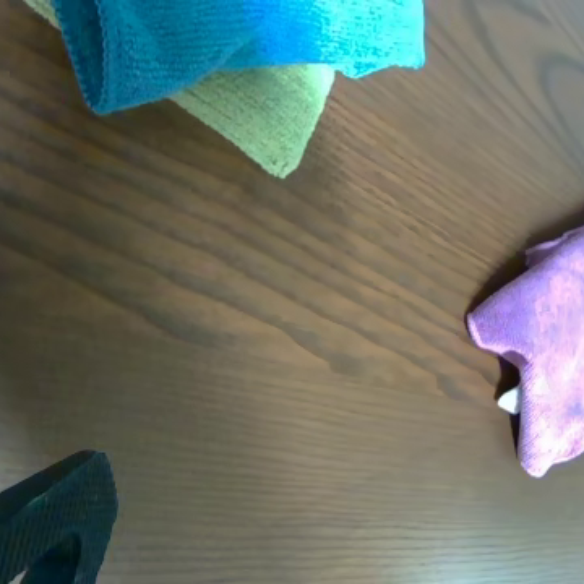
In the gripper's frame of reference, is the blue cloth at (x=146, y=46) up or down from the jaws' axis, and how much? 2.7 inches up
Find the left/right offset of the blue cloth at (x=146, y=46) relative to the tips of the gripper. 2.2 inches to the left
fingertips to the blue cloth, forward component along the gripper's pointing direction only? 3.5 inches
